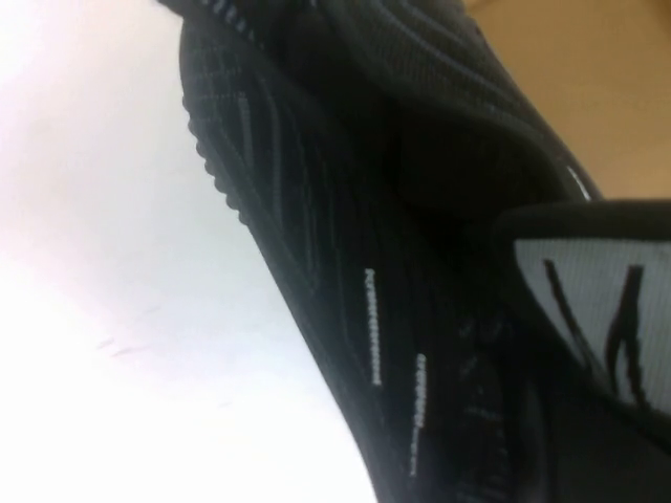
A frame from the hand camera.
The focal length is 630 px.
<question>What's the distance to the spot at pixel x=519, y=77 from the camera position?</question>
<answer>Somewhere near 40.1 centimetres.</answer>
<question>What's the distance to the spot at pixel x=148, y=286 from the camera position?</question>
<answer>Somewhere near 37.9 centimetres.</answer>
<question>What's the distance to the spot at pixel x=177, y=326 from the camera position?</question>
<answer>Somewhere near 37.6 centimetres.</answer>
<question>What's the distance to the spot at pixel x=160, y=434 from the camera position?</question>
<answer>Somewhere near 36.5 centimetres.</answer>
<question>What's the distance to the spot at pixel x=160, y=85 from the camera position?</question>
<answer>Somewhere near 40.0 centimetres.</answer>
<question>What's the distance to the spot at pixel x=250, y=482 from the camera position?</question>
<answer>Somewhere near 36.2 centimetres.</answer>
